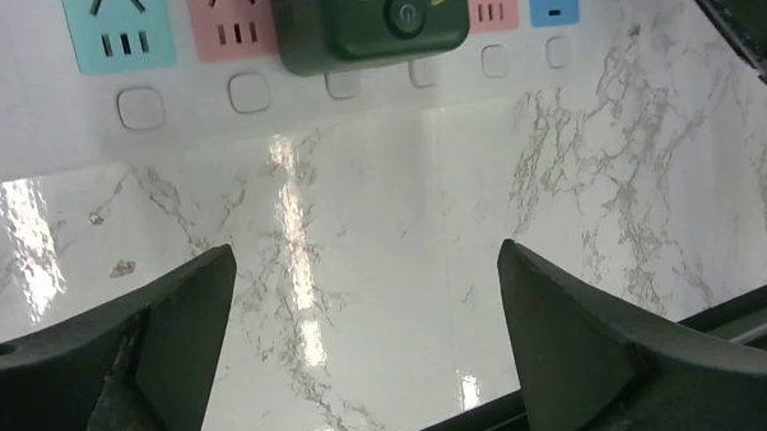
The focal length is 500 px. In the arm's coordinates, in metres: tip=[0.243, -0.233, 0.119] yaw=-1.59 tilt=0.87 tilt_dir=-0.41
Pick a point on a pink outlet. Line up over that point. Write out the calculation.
Pink outlet: at (228, 1)
Spot straight below the gripper: (276, 215)
Offset right in the image ≈ -0.027 m
Offset up in the image ≈ 0.091 m
Image right, in the arm's axes = (cos(yaw), sin(yaw)) = (cos(-1.59), sin(-1.59)) = (-0.019, -1.000)
Image up, in the arm's axes = (-sin(yaw), cos(yaw)) = (1.000, -0.019)
Move = offset right × image right + offset up × image up = -0.027 × (-0.019, -1.000) + 0.091 × (1.000, -0.019) = (0.092, 0.025) m
New position = tip + move = (0.243, -0.233) + (0.092, 0.025) = (0.335, -0.208) m
Length of the move = √(0.092² + 0.025²) = 0.095 m
Lined up before moving (within 0.02 m)? 0.095 ≥ 0.02, so no
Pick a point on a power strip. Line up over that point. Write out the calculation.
Power strip: at (38, 111)
Spot straight below the gripper: (276, 215)
Offset right in the image ≈ -0.093 m
Offset up in the image ≈ 0.046 m
Image right, in the arm's axes = (cos(yaw), sin(yaw)) = (cos(-1.59), sin(-1.59)) = (-0.019, -1.000)
Image up, in the arm's axes = (-sin(yaw), cos(yaw)) = (1.000, -0.019)
Move = offset right × image right + offset up × image up = -0.093 × (-0.019, -1.000) + 0.046 × (1.000, -0.019) = (0.048, 0.092) m
New position = tip + move = (0.243, -0.233) + (0.048, 0.092) = (0.291, -0.141) m
Length of the move = √(0.048² + 0.092²) = 0.104 m
Lined up before moving (within 0.02 m)? 0.104 ≥ 0.02, so no
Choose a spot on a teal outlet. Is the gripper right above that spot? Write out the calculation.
Teal outlet: at (117, 21)
Spot straight below the gripper: (276, 215)
Offset right in the image ≈ -0.067 m
Offset up in the image ≈ 0.080 m
Image right, in the arm's axes = (cos(yaw), sin(yaw)) = (cos(-1.59), sin(-1.59)) = (-0.019, -1.000)
Image up, in the arm's axes = (-sin(yaw), cos(yaw)) = (1.000, -0.019)
Move = offset right × image right + offset up × image up = -0.067 × (-0.019, -1.000) + 0.080 × (1.000, -0.019) = (0.081, 0.065) m
New position = tip + move = (0.243, -0.233) + (0.081, 0.065) = (0.324, -0.168) m
Length of the move = √(0.081² + 0.065²) = 0.104 m
Lined up (within 0.02 m)? 0.104 ≥ 0.02, so no
